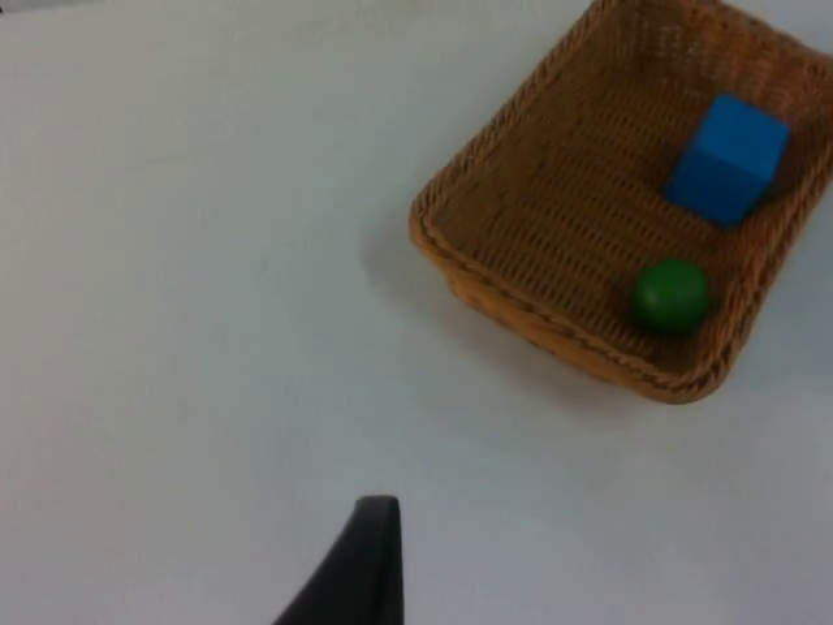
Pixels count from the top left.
Which side border of the image, right or left, has less space between it and the green ball?
Right
From the middle of the image, which direction, left or right, should a sideways sweep go so that it reaches the border having never met the green ball?
Left
